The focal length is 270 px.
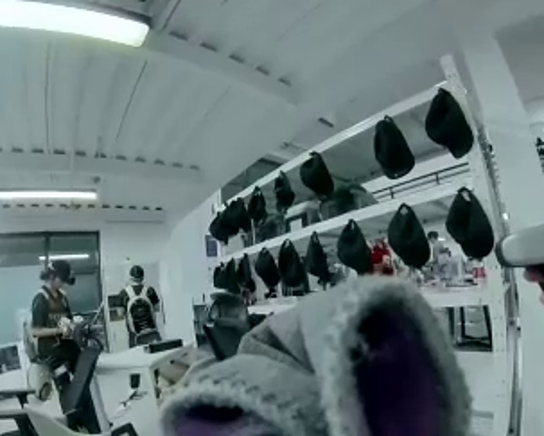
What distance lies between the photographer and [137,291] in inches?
127.82

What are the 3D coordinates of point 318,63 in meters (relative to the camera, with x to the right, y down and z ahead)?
(0.345, -1.334, 2.236)

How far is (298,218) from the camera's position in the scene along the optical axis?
1817 millimetres

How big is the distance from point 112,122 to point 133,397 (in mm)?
3126

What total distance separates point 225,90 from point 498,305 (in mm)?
2608

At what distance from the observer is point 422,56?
1.87 metres

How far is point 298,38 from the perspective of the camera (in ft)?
6.46

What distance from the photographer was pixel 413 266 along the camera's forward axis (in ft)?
3.15

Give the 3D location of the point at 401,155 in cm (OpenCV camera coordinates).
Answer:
(52.1, -28.1, 105.4)

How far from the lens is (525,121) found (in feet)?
3.32

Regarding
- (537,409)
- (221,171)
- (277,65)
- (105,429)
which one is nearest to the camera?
(537,409)

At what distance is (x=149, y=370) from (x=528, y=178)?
249.1 centimetres

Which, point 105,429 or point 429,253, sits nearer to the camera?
point 429,253

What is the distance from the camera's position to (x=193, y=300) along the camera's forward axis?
4.79 m

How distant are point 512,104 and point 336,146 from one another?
3.203ft

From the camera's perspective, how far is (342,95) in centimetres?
226.5

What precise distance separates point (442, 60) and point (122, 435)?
2172mm

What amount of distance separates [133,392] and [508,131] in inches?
174.17

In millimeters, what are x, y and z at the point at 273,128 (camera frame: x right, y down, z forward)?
(2, -951, 2922)

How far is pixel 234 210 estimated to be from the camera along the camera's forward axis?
6.565 ft

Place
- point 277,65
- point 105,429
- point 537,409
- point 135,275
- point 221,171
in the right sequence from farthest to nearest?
1. point 221,171
2. point 135,275
3. point 277,65
4. point 105,429
5. point 537,409

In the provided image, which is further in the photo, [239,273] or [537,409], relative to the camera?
[239,273]

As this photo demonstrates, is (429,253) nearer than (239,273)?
Yes
